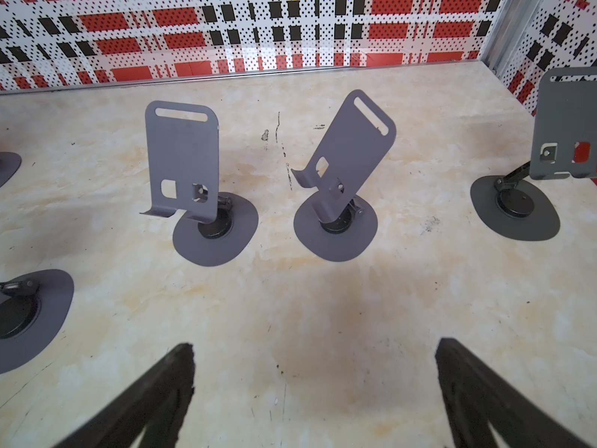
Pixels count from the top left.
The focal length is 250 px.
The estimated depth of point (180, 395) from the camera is 92 millimetres.
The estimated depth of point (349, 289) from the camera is 223 millimetres.
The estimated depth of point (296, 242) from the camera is 252 millimetres.
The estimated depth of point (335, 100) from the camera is 378 millimetres.
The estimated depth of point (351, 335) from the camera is 202 millimetres.
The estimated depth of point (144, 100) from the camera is 410 millimetres.
